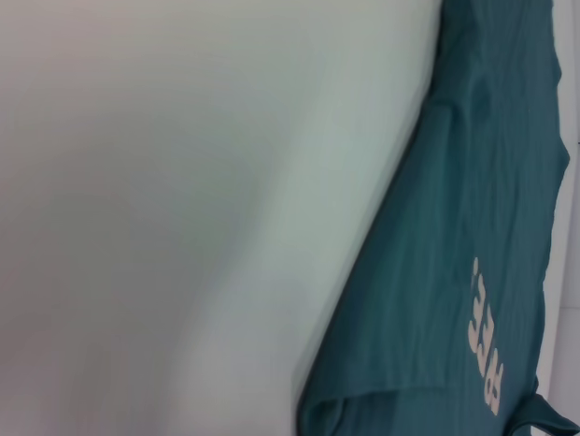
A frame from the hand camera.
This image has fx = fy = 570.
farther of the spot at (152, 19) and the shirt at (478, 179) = The shirt at (478, 179).
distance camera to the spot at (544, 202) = 704 mm.
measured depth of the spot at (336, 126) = 204 mm.
